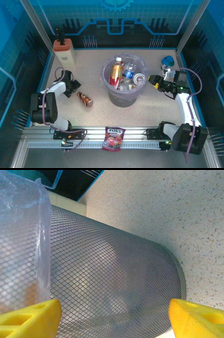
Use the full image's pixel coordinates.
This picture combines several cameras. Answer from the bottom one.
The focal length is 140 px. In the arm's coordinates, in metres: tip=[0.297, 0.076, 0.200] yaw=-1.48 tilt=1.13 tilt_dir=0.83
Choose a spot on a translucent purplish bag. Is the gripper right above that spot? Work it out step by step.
Translucent purplish bag: pixel (21, 233)
Going straight down, the gripper lands at: (221, 298)
Error right in the image ≈ -0.039 m
Error up in the image ≈ 0.054 m
Image right, in the arm's axes = (cos(yaw), sin(yaw)) = (cos(-1.48), sin(-1.48)) = (0.091, -0.996)
Image up, in the arm's axes = (-sin(yaw), cos(yaw)) = (0.996, 0.091)
Move = error right * image right + error up * image up = -0.039 * (0.091, -0.996) + 0.054 * (0.996, 0.091) = (0.050, 0.044) m
New position = tip + move = (0.297, 0.076) + (0.050, 0.044) = (0.347, 0.120) m
Length of the move = sqrt(0.050^2 + 0.044^2) = 0.067 m
Lined up (within 0.02 m)? 0.067 >= 0.02, so no
